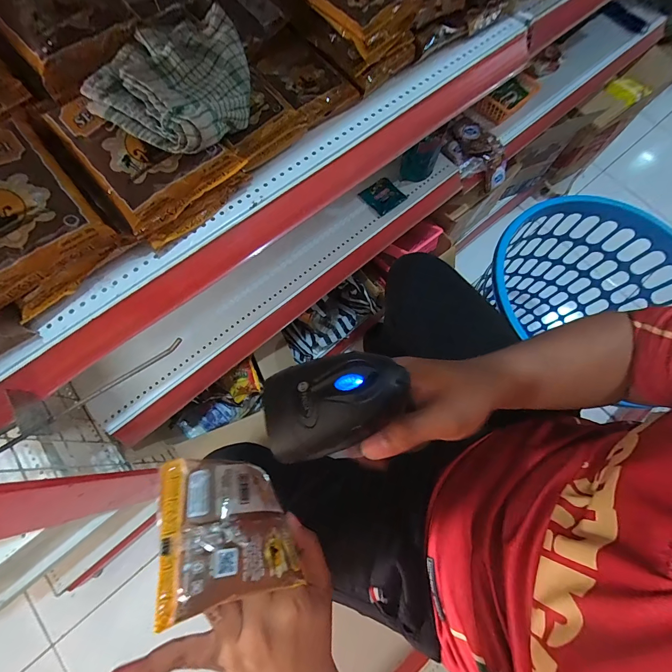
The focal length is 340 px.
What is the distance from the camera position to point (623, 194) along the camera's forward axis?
1963 mm

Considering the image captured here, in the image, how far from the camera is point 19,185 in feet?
1.018

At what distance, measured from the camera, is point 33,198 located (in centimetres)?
31.0

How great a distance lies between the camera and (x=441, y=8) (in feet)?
1.428

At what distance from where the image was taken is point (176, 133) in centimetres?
32.0

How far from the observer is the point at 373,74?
43.2 cm

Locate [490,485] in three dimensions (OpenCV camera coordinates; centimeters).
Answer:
(19.0, 18.3, 41.5)

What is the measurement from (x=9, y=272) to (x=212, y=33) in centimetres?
31.7

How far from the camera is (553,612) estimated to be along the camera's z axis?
0.854 feet

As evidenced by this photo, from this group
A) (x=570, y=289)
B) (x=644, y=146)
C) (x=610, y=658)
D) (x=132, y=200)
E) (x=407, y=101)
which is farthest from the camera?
(x=644, y=146)

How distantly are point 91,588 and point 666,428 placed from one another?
132.8cm

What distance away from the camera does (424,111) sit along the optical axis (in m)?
0.476

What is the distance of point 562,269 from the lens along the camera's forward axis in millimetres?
896

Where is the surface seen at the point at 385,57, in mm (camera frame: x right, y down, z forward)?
(62, -349, 423)

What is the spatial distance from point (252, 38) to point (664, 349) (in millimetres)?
577

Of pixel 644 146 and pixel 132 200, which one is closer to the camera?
pixel 132 200

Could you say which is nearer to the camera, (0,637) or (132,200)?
(132,200)

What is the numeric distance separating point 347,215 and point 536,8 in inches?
16.89

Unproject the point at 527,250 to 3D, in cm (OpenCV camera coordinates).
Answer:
(49.0, -21.9, 86.5)

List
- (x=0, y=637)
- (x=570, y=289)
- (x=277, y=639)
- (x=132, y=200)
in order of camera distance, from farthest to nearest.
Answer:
(x=0, y=637) > (x=570, y=289) > (x=132, y=200) > (x=277, y=639)

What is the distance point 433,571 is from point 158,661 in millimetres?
319

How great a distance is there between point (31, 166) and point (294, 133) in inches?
10.46

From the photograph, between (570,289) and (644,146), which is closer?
(570,289)
